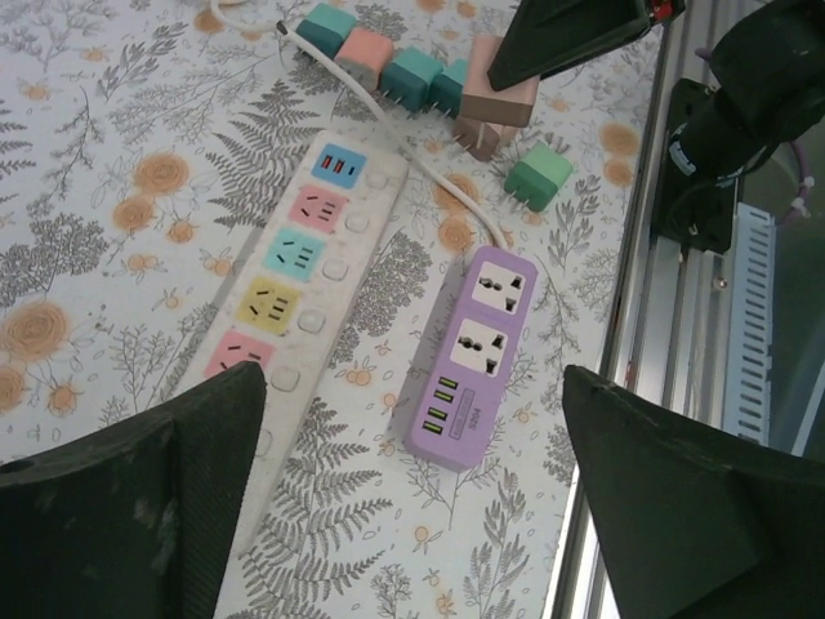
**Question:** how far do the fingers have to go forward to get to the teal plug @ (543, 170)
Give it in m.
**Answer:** 0.278 metres

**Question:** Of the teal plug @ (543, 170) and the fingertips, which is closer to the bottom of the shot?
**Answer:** the fingertips

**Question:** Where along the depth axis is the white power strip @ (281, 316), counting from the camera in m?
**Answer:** 0.334 metres

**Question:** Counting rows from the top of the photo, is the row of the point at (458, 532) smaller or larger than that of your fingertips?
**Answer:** larger

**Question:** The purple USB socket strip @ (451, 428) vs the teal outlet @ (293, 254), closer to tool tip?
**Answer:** the purple USB socket strip

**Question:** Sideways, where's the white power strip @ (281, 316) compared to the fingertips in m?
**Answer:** left 0.086 metres

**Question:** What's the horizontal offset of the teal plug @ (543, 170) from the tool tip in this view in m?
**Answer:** right 0.108 metres

